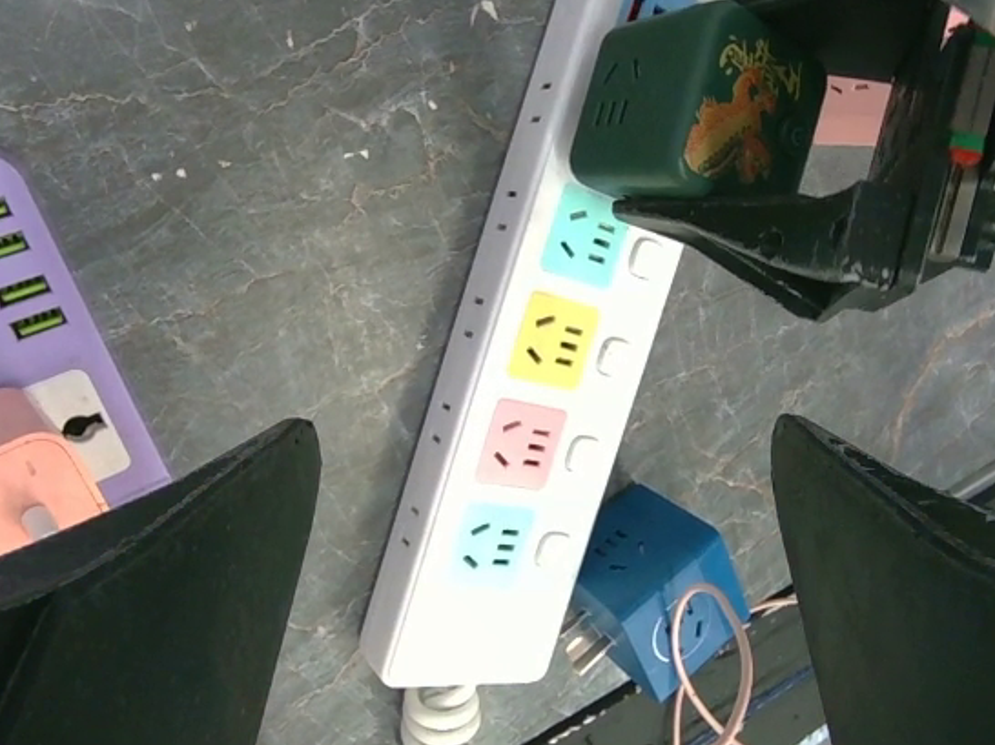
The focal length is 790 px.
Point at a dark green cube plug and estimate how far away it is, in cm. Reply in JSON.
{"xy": [702, 102], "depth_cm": 22.7}
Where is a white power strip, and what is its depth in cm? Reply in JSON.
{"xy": [569, 285], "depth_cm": 30.0}
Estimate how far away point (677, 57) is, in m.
0.233
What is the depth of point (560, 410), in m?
0.310
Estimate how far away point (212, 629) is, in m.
0.101
